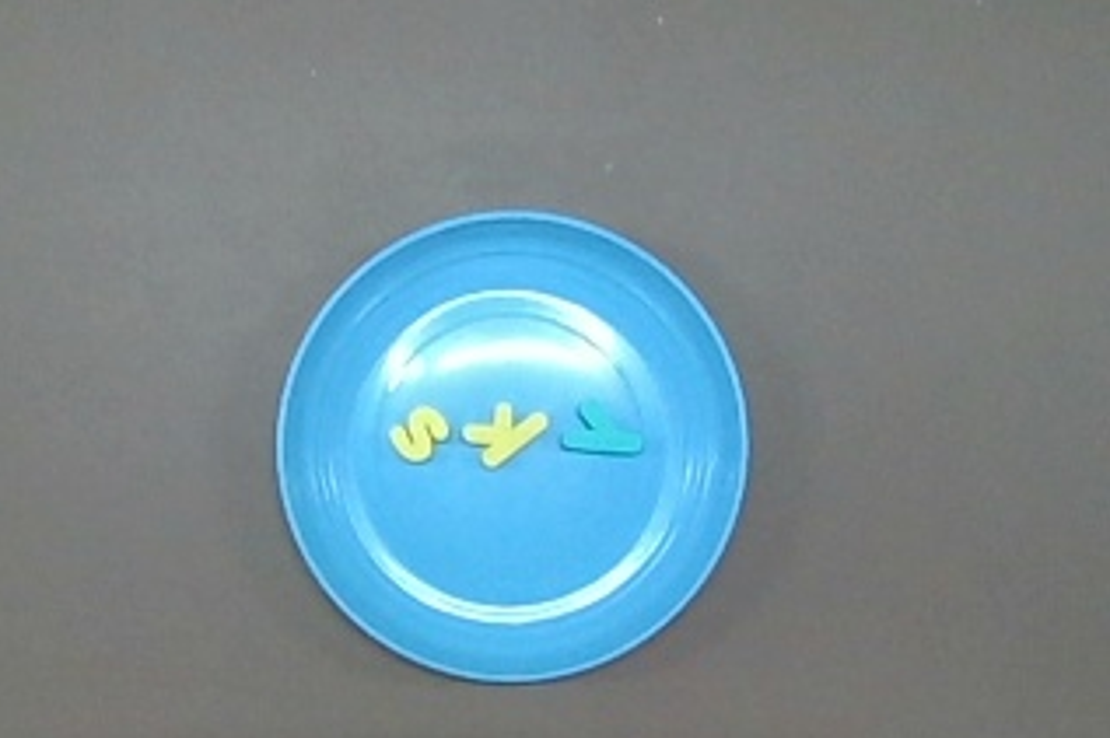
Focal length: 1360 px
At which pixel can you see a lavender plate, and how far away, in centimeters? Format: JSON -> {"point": null, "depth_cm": null}
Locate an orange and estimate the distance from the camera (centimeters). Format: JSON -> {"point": null, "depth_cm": null}
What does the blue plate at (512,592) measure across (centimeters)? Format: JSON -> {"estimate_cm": 19.7}
